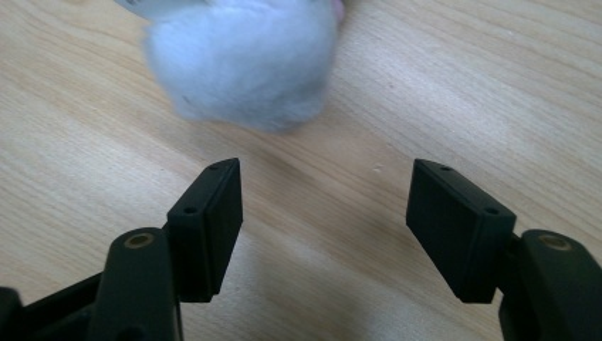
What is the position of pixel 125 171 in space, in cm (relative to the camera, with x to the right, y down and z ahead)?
(-6.9, 0.0, 12.2)

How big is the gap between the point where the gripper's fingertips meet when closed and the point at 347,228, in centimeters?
1.9

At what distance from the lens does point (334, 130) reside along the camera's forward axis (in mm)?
120

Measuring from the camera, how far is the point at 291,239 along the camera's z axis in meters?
0.120

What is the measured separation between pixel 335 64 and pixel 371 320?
0.100 m

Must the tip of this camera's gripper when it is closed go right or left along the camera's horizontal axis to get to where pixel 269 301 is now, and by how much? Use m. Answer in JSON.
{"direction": "left", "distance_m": 0.021}

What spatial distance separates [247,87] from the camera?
76mm

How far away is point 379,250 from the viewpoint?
0.390 ft

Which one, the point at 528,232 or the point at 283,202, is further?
the point at 283,202

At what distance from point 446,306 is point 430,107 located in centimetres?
7.7

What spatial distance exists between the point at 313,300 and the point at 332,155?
0.186ft

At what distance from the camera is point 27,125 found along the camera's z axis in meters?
0.123

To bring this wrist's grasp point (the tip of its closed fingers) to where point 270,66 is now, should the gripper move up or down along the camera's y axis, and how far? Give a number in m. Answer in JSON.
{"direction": "up", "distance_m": 0.031}

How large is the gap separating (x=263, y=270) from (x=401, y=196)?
0.198ft

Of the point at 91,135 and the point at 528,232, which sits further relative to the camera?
the point at 91,135

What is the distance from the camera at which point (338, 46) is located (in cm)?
12.0

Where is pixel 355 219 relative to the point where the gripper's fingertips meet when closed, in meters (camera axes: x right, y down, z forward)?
(0.012, 0.012, 0.007)

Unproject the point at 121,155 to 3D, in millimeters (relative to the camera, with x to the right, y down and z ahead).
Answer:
(-71, -6, 122)

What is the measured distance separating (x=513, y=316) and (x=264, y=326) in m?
0.086

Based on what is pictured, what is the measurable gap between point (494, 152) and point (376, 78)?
2.10 inches

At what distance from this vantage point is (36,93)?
12.3 cm

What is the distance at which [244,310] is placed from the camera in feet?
0.394

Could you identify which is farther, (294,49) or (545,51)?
(545,51)

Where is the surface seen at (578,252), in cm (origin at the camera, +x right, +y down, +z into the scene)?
(5.6, 1.7, 6.2)

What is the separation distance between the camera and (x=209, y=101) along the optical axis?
8.0 centimetres
